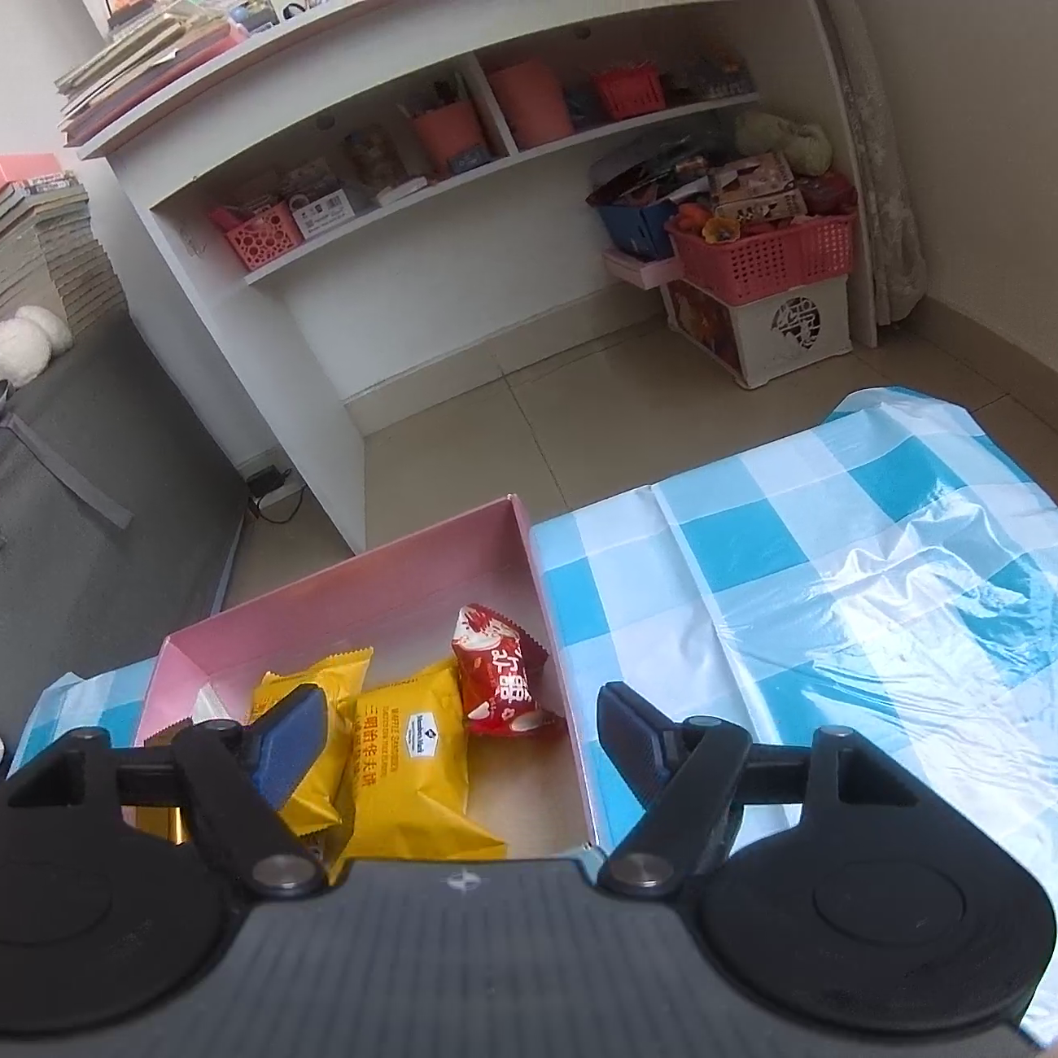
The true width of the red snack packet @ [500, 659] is 0.04 metres.
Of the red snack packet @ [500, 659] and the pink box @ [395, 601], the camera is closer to the red snack packet.
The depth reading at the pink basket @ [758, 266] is 0.75 metres.
